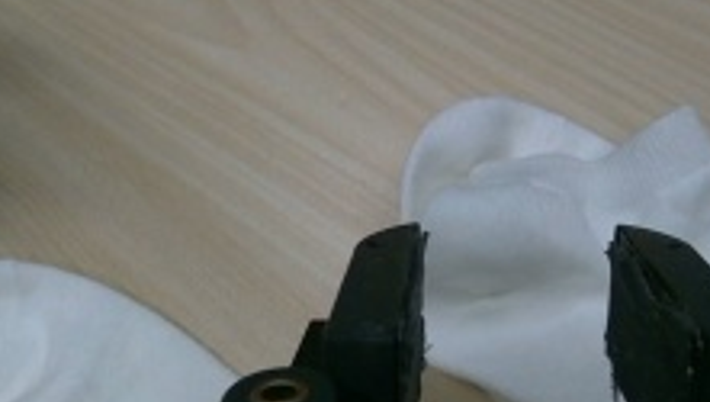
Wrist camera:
| pixel (567,387) camera distance | 14.2 cm |
| point-to-point distance pixel (223,252)–pixel (120,197) | 3.5 cm |
| pixel (438,85) to pixel (155,14) straight line | 9.8 cm |
| viewer distance to pixel (120,197) | 20.2 cm |
| camera-to-pixel (438,85) distance | 21.7 cm |
